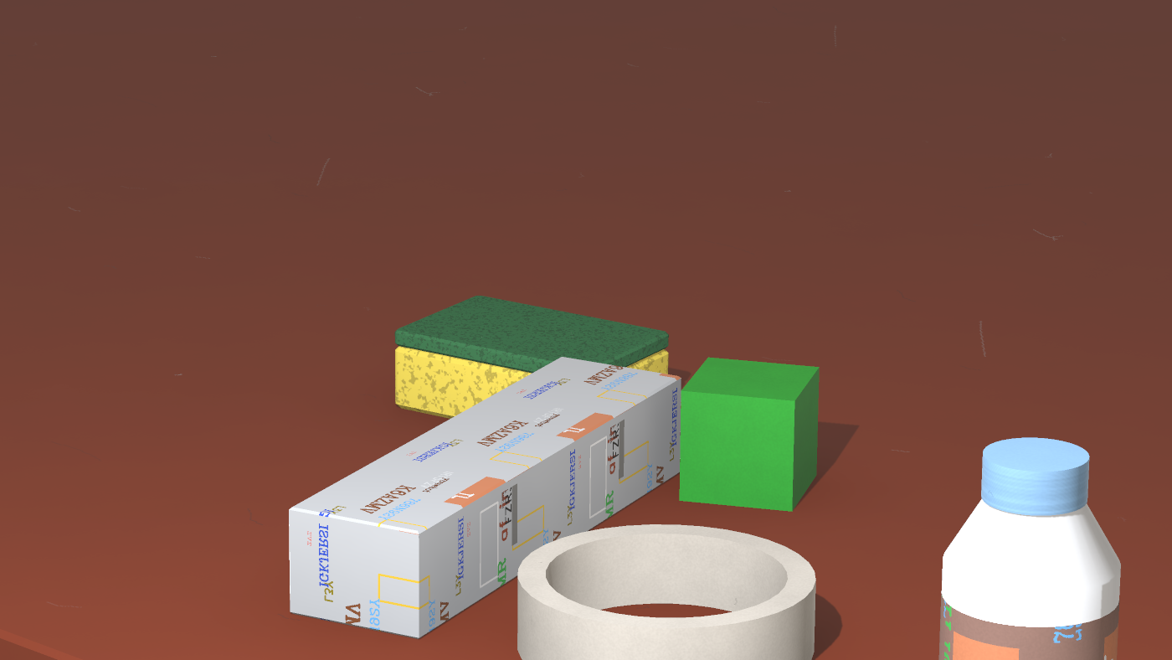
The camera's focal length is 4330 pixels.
**Question:** Who's farther from the camera here, the bottle at pixel [1030, 563] or the cube at pixel [748, 434]?
**Answer:** The cube is the farther one.

**Question:** Depth estimate for the box at pixel [482, 496], please.
**Answer:** The camera is 1.39 m from the box at pixel [482, 496].

**Question:** Tell me: the spot at pixel [1121, 538] or the spot at pixel [1011, 440], which is nearer the camera?
**Answer:** The spot at pixel [1011, 440] is closer.

**Question:** From this vantage point, how far off is the spot at pixel [124, 557]?
**Answer:** Looks like 1.44 m.

**Question:** Find the real distance, not the image one, between the cube at pixel [748, 434] and the spot at pixel [1011, 440].
**Answer:** Straight line: 0.26 m.

**Question:** the depth at the spot at pixel [561, 632]?
**Answer:** Roughly 1.33 m from the viewpoint.

